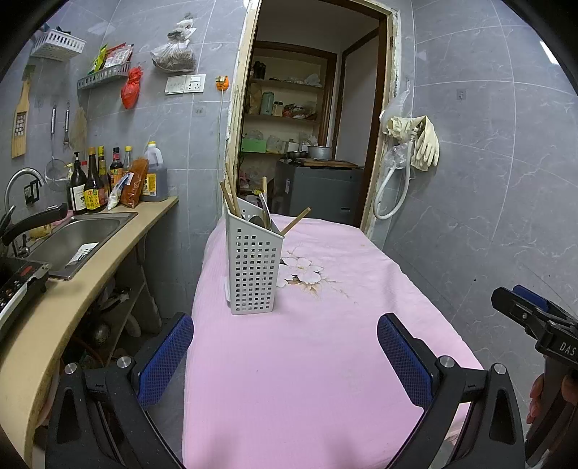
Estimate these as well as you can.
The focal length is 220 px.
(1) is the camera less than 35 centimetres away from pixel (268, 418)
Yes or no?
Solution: yes
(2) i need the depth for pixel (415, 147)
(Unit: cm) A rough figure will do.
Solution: 74
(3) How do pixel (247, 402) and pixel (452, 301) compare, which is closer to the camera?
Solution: pixel (247, 402)
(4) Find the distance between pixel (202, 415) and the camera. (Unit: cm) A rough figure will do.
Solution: 18
